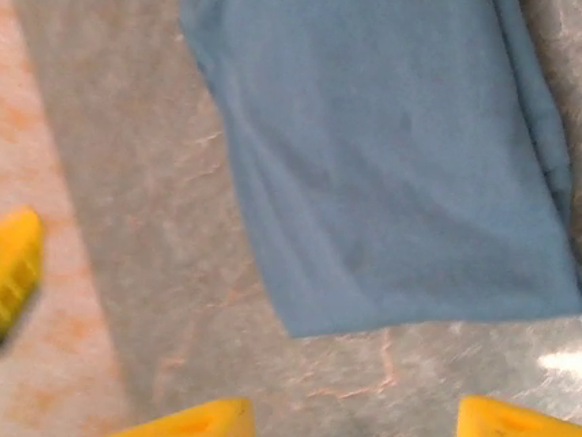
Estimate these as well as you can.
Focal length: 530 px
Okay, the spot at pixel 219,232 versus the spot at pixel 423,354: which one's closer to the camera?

The spot at pixel 423,354.

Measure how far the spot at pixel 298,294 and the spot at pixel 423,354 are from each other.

8.3 cm.

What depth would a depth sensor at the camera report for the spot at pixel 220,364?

47.9 cm.

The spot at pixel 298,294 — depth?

32.4 cm.

